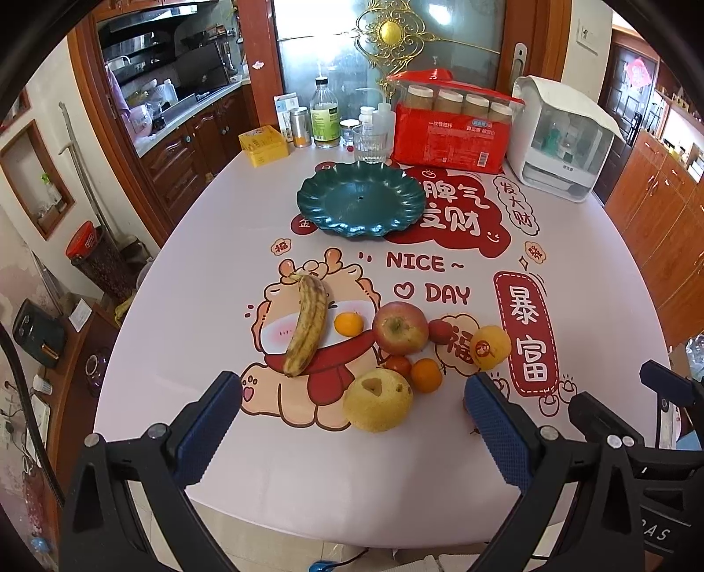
camera-frame move from the dark green scalloped plate seen at column 358, row 204 to the small red fruit seen at column 440, row 331: 9.5 centimetres to the right, 21.7 centimetres down and 17.1 centimetres back
Toward the sticker seen at column 491, row 346, the dark green scalloped plate seen at column 358, row 204 needs a camera-frame move of 15.0 centimetres to the right, 23.3 centimetres down and 20.5 centimetres back.
The answer for where the tomato seen at column 397, row 365 is vertically in the image relative to the bottle is down.
Which way the red package moves to reach the spotted banana, left or right in the image: left.
Moving the sticker over to the yellow pear requires a horizontal shift in the frame to the left.
If the sticker were picked up and set down at the small orange seen at column 349, row 324, it would have traveled across the image to the left.
depth from camera, the small red fruit seen at column 440, row 331 vs the red package: closer
